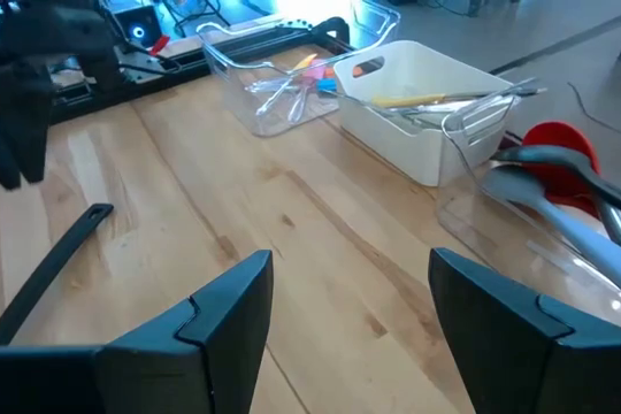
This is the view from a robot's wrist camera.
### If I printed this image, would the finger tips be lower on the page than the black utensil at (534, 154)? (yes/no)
Yes

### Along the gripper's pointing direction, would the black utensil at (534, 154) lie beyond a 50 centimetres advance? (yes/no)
No

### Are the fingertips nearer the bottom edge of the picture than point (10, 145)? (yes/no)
Yes

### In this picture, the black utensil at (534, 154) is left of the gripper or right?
Right

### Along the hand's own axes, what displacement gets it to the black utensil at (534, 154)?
18.6 centimetres to the right / 2.4 centimetres down / 24.5 centimetres forward

